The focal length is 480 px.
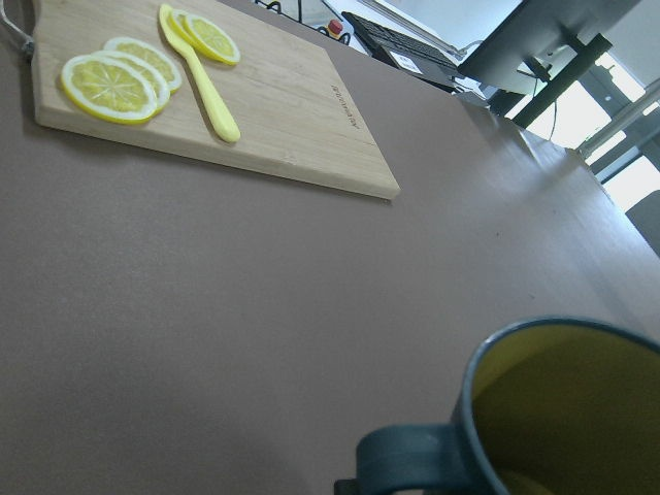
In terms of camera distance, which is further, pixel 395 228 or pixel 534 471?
pixel 395 228

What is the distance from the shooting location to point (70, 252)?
0.838 ft

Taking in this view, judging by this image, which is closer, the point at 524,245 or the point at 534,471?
the point at 534,471

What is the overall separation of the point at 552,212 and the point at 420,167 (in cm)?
35.9

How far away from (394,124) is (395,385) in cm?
39.8

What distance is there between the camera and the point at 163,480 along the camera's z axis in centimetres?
21.7

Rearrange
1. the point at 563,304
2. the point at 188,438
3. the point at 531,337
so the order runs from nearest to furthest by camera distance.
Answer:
1. the point at 531,337
2. the point at 188,438
3. the point at 563,304

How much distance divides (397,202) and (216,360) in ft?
0.988

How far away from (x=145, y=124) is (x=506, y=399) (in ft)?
0.910

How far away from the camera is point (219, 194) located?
13.87 inches

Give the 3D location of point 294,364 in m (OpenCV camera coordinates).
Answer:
(-0.023, 0.072, 0.301)

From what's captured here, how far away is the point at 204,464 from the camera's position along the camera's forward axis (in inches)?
9.12

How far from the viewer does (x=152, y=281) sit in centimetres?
27.5

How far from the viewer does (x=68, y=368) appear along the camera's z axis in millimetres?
221

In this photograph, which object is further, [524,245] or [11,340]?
[524,245]

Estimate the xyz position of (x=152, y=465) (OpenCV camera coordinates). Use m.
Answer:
(-0.081, 0.098, 0.217)

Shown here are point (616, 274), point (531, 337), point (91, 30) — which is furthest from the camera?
point (616, 274)

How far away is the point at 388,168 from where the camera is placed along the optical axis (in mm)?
509

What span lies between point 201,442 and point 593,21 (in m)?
1.155

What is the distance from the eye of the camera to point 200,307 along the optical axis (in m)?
0.284

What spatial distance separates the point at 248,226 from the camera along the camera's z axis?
351 millimetres

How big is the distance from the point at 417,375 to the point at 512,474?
17.5 cm

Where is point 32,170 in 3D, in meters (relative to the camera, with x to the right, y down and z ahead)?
(-0.169, -0.045, 0.271)
